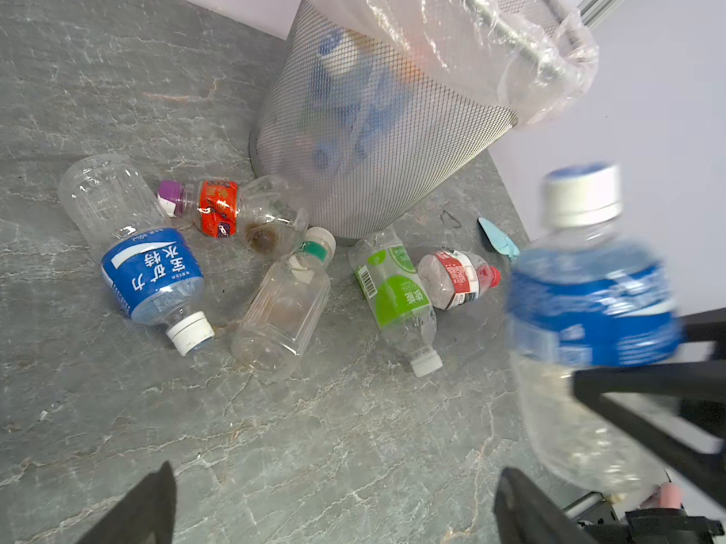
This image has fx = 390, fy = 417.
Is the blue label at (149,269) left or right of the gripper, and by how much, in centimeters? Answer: 13.0 centimeters to the left or so.
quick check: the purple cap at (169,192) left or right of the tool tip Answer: Left, no doubt.
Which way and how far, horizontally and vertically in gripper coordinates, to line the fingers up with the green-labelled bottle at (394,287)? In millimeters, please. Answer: It's 81 millimeters to the right and 119 millimeters down.
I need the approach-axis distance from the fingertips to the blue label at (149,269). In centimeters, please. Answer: About 20.4 centimeters.
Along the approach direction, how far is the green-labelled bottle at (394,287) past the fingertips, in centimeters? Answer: Still 32.1 centimeters.
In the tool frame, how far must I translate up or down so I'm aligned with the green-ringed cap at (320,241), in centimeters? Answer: The gripper's vertical error to the green-ringed cap at (320,241), expressed in its own frame, is 7.3 centimeters down.
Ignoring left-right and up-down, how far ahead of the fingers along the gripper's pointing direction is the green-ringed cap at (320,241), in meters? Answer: 0.334 meters along the approach axis.
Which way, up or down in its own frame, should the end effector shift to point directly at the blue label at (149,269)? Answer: For pointing at the blue label at (149,269), the required vertical shift in the tool frame is down.
